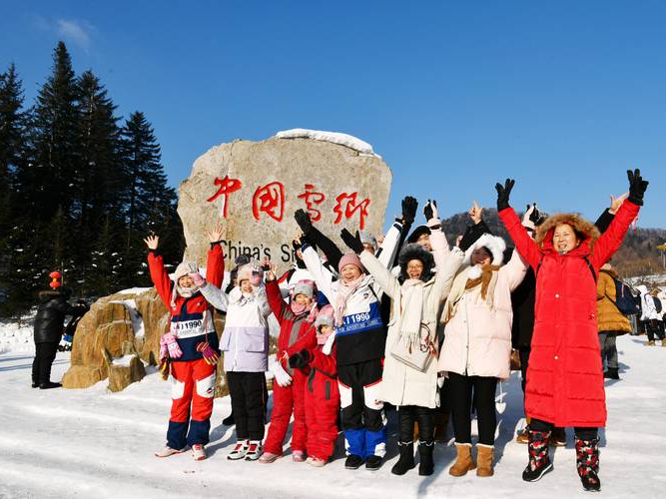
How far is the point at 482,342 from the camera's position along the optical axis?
308cm

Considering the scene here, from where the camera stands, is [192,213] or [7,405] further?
[192,213]

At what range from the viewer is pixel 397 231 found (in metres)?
3.83

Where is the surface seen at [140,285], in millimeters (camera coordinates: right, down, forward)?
(-8974, 1698, 22279)

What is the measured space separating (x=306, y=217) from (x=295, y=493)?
6.69 ft

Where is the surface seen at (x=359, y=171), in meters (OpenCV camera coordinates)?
(0.42, -1.22, 7.34)

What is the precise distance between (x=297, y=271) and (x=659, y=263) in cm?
8882

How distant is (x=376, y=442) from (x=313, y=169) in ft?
15.8

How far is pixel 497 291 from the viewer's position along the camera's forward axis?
3203 millimetres

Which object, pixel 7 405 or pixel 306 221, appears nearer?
pixel 306 221

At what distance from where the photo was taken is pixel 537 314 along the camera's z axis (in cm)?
304

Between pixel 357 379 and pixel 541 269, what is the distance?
148cm

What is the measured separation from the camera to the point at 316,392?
3.51m

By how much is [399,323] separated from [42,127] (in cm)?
3279

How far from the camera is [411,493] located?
2881 millimetres

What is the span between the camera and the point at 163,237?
23118 millimetres

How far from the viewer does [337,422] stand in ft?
12.2

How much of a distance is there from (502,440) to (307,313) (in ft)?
6.32

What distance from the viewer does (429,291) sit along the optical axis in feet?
10.8

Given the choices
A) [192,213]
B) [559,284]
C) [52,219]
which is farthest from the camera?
[52,219]

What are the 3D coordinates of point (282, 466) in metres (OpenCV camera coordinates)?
(-0.37, 1.59, 3.47)

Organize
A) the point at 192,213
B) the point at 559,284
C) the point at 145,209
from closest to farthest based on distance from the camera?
1. the point at 559,284
2. the point at 192,213
3. the point at 145,209

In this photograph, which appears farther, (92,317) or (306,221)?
(92,317)
